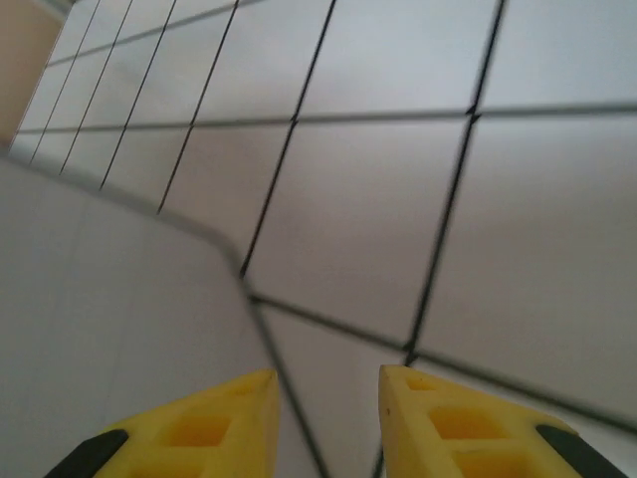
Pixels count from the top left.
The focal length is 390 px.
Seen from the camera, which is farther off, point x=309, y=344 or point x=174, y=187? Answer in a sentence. Between point x=309, y=344 and point x=174, y=187, the one lying at greater depth is point x=174, y=187.
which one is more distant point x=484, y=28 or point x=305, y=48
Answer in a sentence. Of point x=484, y=28 and point x=305, y=48, the one sitting further away is point x=305, y=48.
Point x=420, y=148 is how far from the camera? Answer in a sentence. Point x=420, y=148 appears at a camera distance of 17.1 cm.
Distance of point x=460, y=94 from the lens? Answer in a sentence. In camera coordinates, point x=460, y=94 has a depth of 16.8 cm.
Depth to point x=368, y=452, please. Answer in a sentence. In this image, the depth of point x=368, y=452 is roughly 14.7 cm.
